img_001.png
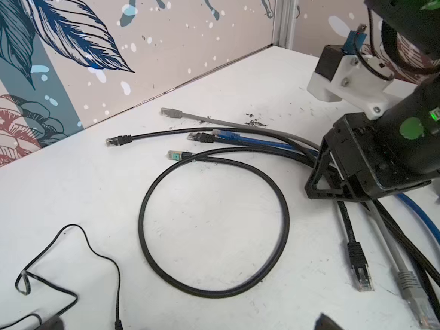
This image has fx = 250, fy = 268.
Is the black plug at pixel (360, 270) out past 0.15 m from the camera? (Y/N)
Y
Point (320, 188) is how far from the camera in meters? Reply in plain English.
I'd say 0.320 m.
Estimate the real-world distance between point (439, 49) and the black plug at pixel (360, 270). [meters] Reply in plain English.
Roughly 0.168 m in a straight line.
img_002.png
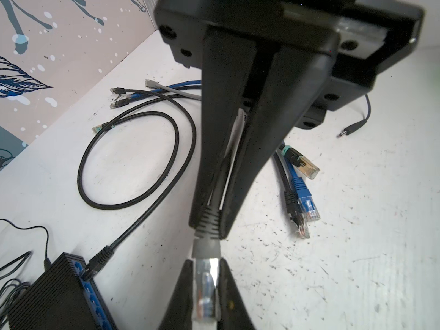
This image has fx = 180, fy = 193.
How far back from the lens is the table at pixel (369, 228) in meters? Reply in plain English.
Close to 0.176 m.
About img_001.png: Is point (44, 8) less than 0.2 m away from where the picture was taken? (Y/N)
N
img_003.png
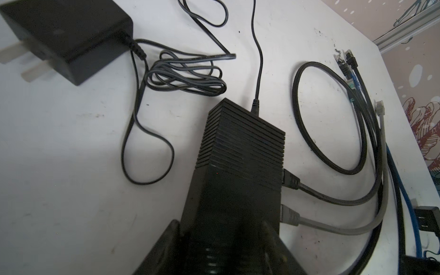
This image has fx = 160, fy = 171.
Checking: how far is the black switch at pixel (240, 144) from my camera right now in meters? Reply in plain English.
About 0.111 m from the camera.
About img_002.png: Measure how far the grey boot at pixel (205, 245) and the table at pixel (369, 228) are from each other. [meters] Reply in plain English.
Somewhere around 0.167 m.
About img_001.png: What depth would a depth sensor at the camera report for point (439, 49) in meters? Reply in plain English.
0.174 m, roughly.
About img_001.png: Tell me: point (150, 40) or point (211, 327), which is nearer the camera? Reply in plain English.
Point (211, 327) is the nearer one.
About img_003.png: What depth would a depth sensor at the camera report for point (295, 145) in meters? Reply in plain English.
Depth: 0.188 m.
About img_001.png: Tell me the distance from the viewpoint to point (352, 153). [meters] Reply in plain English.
Maybe 0.224 m.
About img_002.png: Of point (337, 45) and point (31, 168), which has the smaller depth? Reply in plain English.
It looks like point (337, 45) is nearer.
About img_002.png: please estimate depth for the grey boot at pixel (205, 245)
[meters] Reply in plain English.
Close to 0.083 m.
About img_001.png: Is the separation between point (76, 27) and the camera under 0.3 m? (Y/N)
N
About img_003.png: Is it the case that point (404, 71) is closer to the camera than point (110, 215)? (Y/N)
N
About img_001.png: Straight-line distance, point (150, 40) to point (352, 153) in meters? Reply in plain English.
Roughly 0.460 m in a straight line.
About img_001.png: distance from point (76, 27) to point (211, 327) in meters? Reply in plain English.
Roughly 0.486 m.
